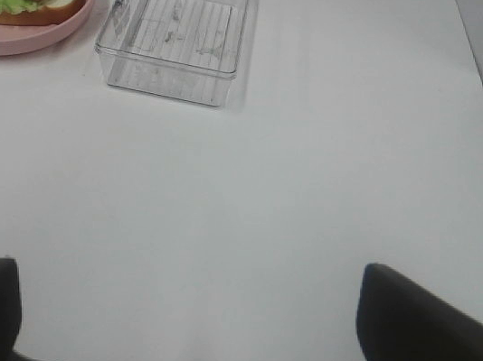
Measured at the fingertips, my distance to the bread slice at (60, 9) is 0.428 meters.
